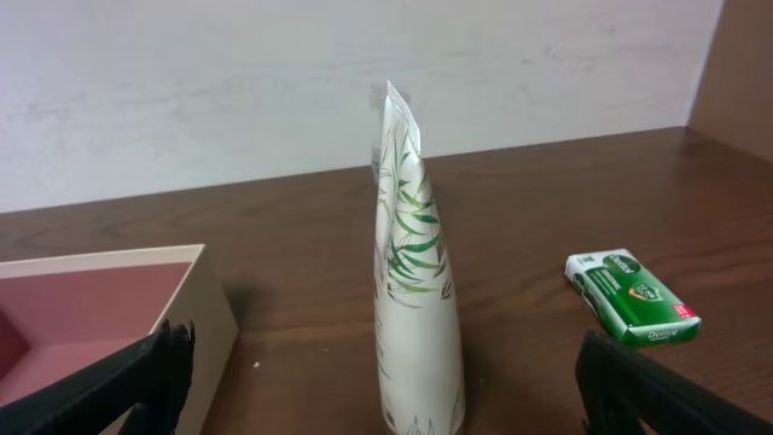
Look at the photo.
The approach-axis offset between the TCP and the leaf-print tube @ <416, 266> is 7.0 cm.
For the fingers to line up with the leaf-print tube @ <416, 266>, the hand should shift 1.4 cm right.
